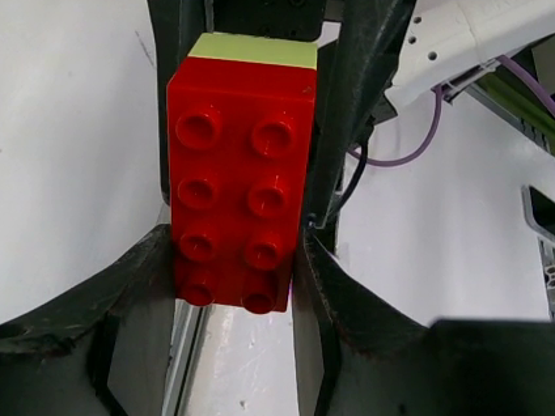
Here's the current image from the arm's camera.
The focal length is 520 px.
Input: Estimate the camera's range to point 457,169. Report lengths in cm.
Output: 75.2 centimetres
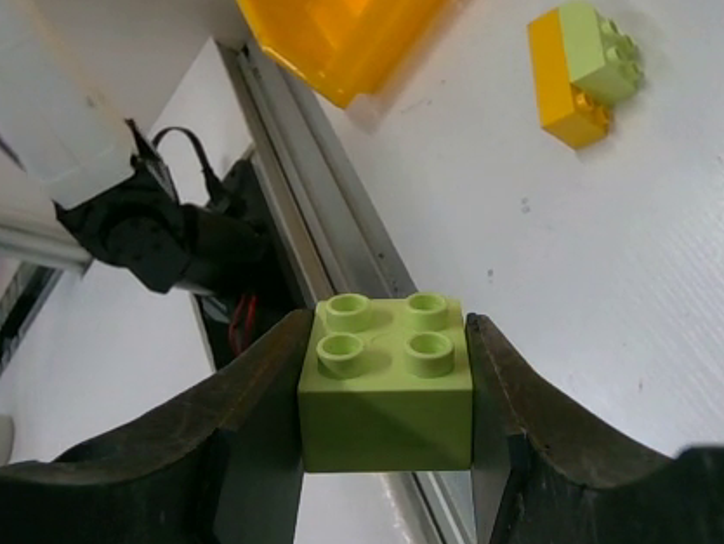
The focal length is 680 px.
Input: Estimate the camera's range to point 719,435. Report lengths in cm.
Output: 25.6 centimetres
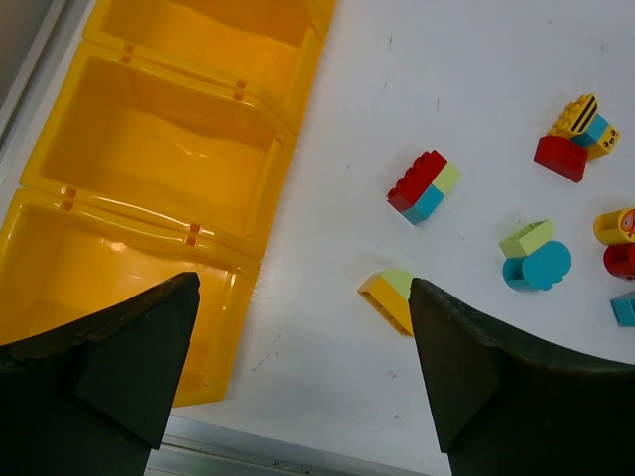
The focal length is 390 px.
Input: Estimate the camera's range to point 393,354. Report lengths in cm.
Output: 38.5 centimetres
